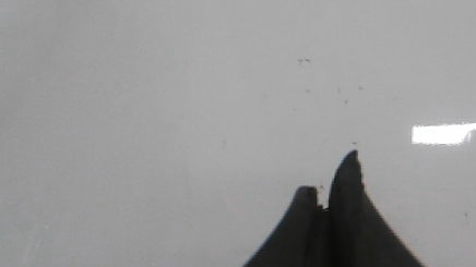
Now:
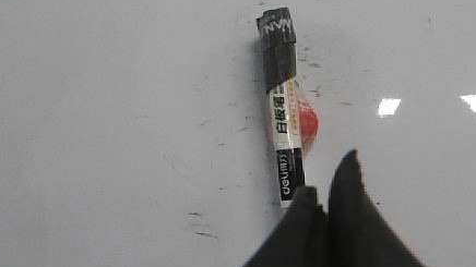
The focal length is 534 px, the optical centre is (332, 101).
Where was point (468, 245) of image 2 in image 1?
out of view
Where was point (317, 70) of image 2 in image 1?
hidden
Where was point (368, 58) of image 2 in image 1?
hidden
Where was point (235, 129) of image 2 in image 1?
out of view
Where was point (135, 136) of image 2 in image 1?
out of view
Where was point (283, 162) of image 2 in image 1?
out of view
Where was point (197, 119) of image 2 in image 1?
out of view
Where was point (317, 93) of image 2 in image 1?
out of view
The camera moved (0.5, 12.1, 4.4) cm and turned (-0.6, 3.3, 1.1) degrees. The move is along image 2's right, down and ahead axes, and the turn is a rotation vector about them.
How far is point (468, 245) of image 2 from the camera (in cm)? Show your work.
In image 1: out of view, so can't triangulate
Depth ~ 31.9 cm
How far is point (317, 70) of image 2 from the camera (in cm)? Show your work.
In image 1: hidden, so can't triangulate
Depth ~ 32.7 cm
